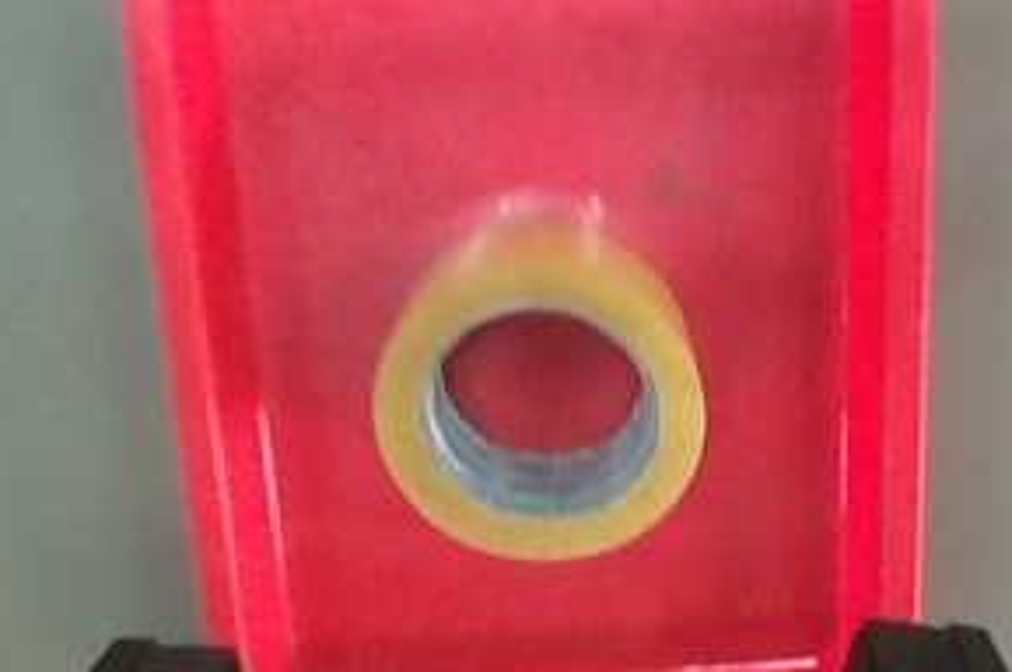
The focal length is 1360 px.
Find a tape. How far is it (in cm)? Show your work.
Pixel: (513, 502)
Edge pixels: (481, 231), (588, 553)
Span in the image = √((588 - 481)² + (553 - 231)²) = 339 px
Real span ≈ 12.0 cm
Distance from the camera = focal length × real span / span in the image = 1360 × 12.0 / 339 = 48.1 cm
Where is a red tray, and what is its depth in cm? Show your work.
Pixel: (544, 117)
Edge pixels: (169, 340), (925, 310)
Span in the image = √((925 - 169)² + (340 - 310)²) = 757 px
Real span ≈ 26.5 cm
Distance from the camera = focal length × real span / span in the image = 1360 × 26.5 / 757 = 47.6 cm
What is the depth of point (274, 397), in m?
0.505
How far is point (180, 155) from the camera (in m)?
0.453
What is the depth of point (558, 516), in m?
0.478
